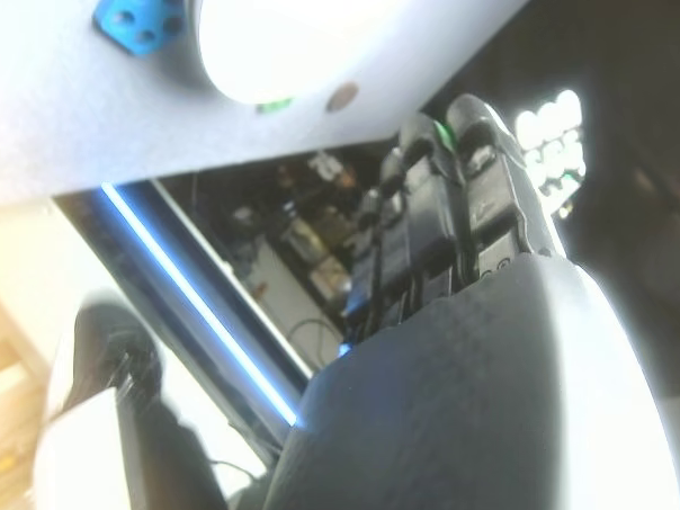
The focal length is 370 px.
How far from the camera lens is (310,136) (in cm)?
54.1

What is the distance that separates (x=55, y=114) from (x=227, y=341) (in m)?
0.424

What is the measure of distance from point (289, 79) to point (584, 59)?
557mm

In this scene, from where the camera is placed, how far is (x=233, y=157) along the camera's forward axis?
0.451 m

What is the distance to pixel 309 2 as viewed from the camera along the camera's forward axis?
283 millimetres

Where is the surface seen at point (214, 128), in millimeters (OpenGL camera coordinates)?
(-121, 122, -375)

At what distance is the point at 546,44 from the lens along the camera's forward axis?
0.621 m

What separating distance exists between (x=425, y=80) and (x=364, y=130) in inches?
5.26

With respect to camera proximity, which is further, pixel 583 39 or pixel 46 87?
pixel 583 39

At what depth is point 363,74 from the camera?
47.3 centimetres

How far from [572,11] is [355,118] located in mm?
399

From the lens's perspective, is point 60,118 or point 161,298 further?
point 161,298

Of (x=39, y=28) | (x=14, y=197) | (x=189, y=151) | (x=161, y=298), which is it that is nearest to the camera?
(x=39, y=28)

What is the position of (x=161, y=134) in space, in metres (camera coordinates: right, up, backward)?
(-0.151, 0.102, -0.331)

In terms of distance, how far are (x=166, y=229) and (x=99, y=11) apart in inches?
19.73

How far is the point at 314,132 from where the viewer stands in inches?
21.15

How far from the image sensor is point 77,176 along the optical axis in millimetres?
304

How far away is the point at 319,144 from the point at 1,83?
1.377 ft

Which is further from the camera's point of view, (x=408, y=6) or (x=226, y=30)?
(x=408, y=6)

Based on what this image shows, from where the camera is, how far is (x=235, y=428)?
55.4cm

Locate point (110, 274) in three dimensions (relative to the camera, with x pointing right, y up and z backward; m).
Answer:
(-0.326, -0.028, -0.553)

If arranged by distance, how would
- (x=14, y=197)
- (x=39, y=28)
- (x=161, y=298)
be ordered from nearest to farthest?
1. (x=39, y=28)
2. (x=14, y=197)
3. (x=161, y=298)

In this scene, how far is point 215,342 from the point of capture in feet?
1.936
